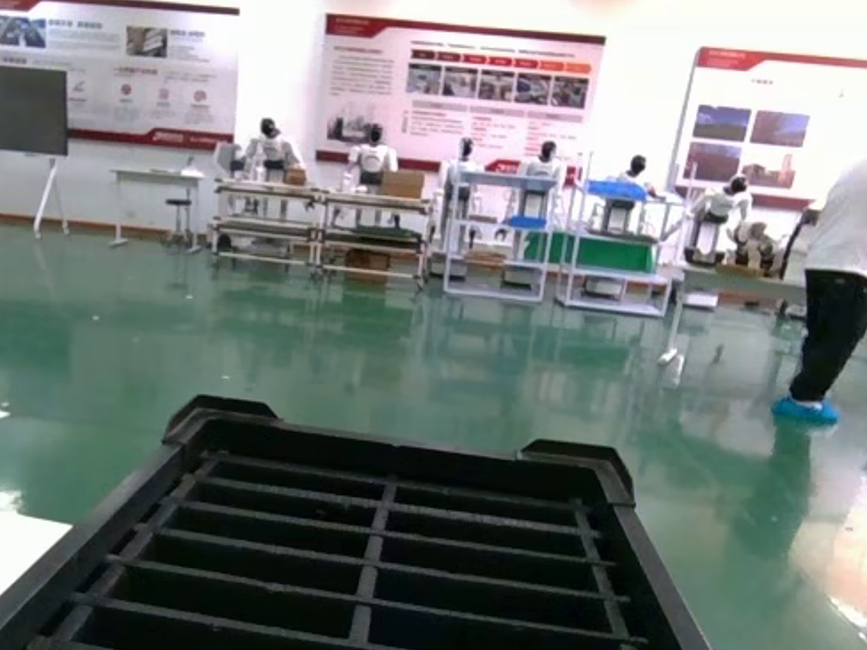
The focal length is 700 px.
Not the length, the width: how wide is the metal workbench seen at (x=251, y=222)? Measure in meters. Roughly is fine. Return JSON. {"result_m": 0.94}
